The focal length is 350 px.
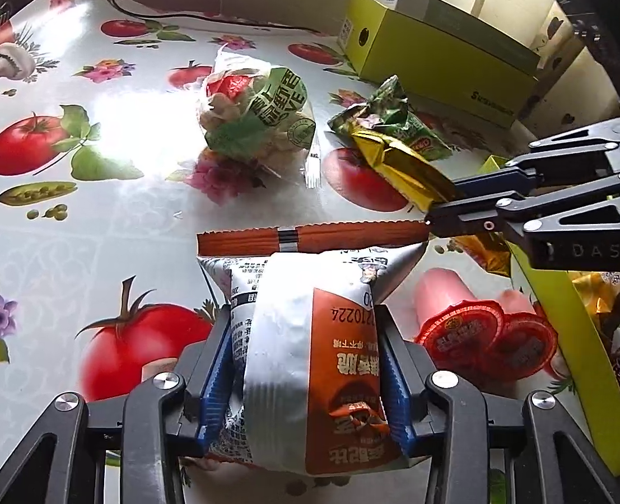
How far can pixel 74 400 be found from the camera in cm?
6.5

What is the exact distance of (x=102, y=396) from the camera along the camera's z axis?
10.7 cm

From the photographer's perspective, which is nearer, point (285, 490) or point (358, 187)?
point (285, 490)

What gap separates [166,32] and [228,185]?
292mm

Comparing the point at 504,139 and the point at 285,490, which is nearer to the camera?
the point at 285,490

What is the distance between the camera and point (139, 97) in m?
0.229

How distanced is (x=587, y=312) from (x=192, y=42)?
45.3 cm

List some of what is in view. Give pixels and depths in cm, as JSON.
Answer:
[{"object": "open yellow tray", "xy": [577, 332], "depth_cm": 17.8}, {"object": "closed yellow-green box", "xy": [438, 57], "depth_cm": 35.7}]

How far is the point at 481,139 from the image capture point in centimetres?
37.6

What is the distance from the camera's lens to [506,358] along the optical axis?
14.9 cm

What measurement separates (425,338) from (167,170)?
0.168 meters

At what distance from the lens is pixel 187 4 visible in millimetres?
469

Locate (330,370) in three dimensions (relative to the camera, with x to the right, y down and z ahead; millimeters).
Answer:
(5, 29, 81)

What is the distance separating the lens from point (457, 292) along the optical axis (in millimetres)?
158

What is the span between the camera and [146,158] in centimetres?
19.1

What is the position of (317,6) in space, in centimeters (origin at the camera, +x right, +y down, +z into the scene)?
(1.7, -45.7, 52.5)

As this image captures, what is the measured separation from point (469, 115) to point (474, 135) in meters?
0.068

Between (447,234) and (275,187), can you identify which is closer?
(447,234)
